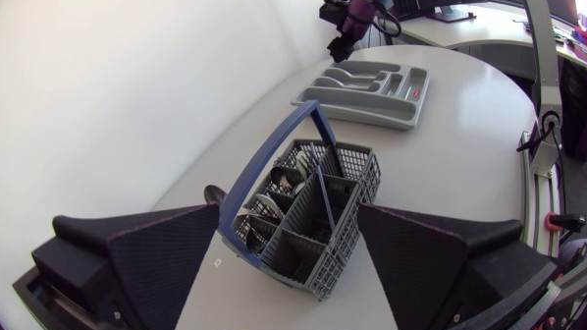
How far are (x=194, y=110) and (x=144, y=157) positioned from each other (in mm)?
233

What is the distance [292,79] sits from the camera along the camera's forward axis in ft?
2.957

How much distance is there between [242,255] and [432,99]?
0.583m

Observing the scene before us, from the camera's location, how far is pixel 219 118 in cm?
76.4

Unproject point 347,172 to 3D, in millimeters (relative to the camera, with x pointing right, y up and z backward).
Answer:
(98, -14, -393)

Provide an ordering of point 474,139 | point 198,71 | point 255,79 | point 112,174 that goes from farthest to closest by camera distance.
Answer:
point 255,79 > point 198,71 > point 112,174 > point 474,139

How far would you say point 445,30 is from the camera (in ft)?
2.537

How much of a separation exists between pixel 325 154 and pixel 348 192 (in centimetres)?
7.1

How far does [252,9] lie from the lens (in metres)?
0.724

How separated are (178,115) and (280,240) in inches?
22.48

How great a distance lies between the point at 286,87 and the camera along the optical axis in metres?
0.855

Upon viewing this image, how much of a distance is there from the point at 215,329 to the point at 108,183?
0.530 metres

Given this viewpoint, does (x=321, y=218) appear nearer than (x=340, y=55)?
Yes

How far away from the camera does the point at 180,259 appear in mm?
64

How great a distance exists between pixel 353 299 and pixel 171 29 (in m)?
0.830

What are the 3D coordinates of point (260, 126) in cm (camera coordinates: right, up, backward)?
(-10.8, 12.7, -71.8)

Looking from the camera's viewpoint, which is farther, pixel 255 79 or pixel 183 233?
pixel 255 79

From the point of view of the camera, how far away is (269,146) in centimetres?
24.0

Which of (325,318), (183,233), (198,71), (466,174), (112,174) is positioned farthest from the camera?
(198,71)

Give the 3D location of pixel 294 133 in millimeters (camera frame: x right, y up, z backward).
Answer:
(4, 89, -619)

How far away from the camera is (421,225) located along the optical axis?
0.192ft

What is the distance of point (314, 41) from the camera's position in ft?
3.373

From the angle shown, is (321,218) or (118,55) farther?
(118,55)
